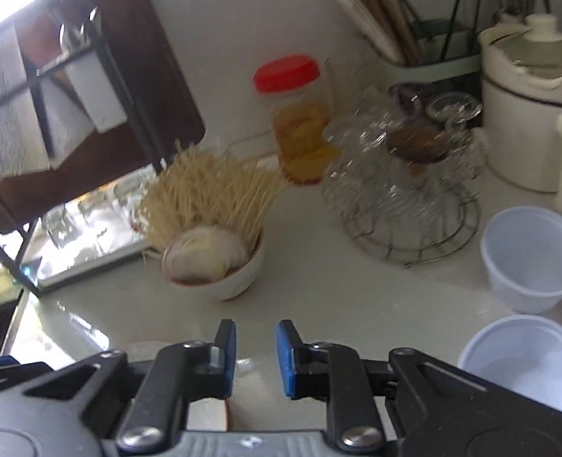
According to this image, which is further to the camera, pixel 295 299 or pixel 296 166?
pixel 296 166

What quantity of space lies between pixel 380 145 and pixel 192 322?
0.892 ft

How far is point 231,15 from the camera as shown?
1.532 ft

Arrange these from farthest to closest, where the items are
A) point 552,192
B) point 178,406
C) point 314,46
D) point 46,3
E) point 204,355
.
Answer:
1. point 314,46
2. point 552,192
3. point 46,3
4. point 204,355
5. point 178,406

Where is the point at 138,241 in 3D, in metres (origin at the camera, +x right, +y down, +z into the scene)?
(-0.199, 0.018, 0.497)

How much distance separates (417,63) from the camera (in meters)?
0.444

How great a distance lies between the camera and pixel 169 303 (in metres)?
0.429

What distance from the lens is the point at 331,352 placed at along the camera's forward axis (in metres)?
0.094

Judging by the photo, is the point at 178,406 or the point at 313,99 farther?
the point at 313,99

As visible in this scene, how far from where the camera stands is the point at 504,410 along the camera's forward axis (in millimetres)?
57

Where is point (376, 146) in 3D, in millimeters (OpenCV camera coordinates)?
(90, -77, 339)

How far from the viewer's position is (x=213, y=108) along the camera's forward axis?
1.806 feet

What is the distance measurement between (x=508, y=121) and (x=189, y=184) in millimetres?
385

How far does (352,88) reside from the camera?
494 millimetres

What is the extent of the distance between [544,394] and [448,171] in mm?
231

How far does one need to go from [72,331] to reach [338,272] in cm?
35.2

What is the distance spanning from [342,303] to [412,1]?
0.465 meters

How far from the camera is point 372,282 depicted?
38.2 centimetres

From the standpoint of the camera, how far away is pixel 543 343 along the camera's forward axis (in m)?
0.247

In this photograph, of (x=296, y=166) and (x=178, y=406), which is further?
(x=296, y=166)

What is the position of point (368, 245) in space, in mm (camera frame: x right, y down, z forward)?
(100, 19, 419)

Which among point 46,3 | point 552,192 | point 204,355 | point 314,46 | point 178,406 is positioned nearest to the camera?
point 178,406

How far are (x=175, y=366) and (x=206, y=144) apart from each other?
48.1 centimetres
